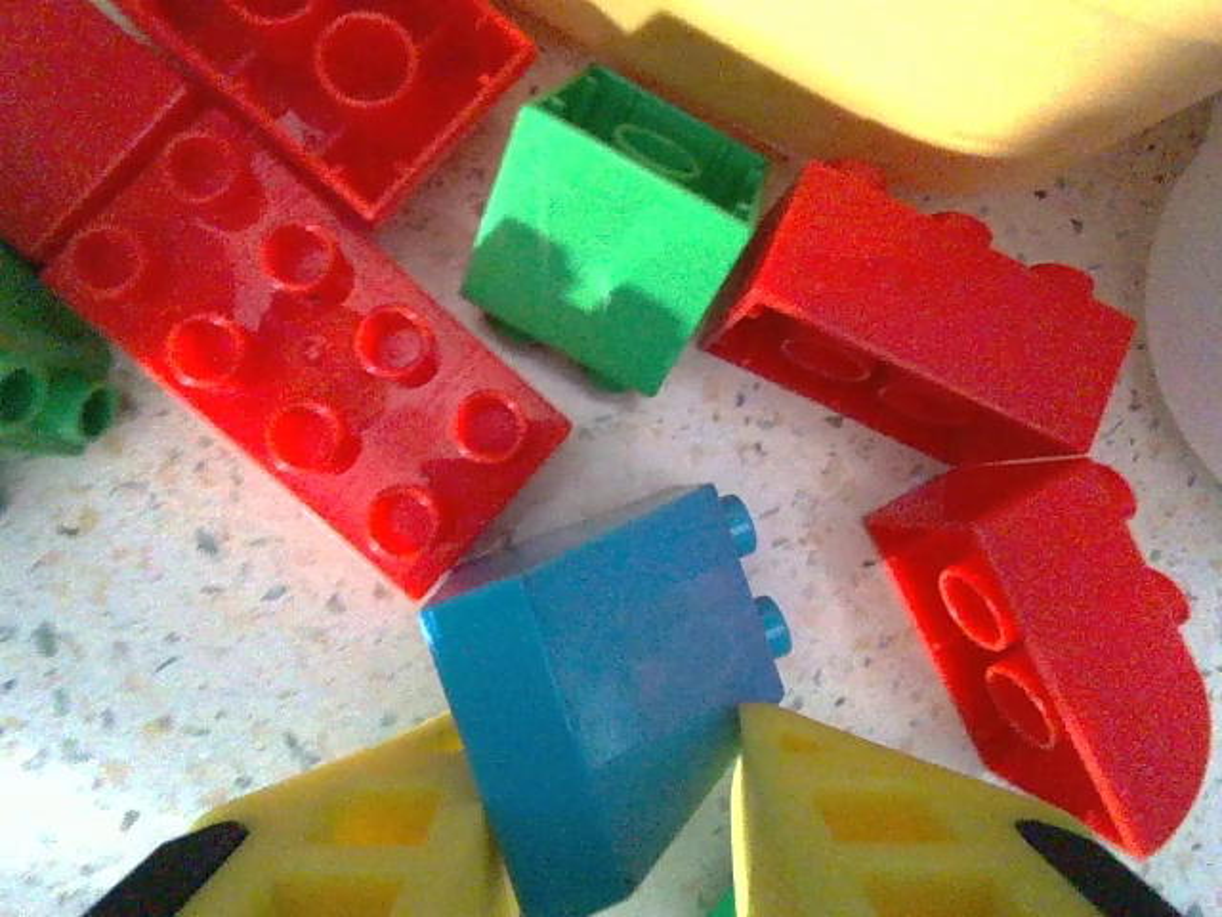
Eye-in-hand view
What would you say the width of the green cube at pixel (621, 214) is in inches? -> Something like 1.2 inches.
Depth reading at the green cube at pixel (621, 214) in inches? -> Somewhere near 3.7 inches.
